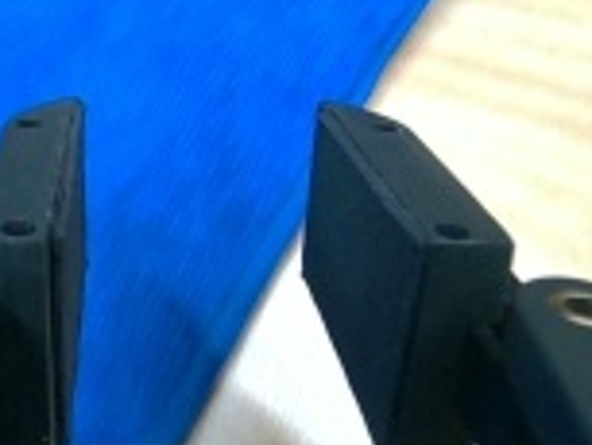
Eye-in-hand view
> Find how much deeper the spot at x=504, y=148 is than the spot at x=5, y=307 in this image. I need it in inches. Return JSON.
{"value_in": 3.5}
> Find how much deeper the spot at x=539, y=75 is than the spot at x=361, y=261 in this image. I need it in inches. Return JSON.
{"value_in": 3.2}
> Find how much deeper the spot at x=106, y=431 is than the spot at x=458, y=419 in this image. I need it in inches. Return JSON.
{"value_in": 1.6}
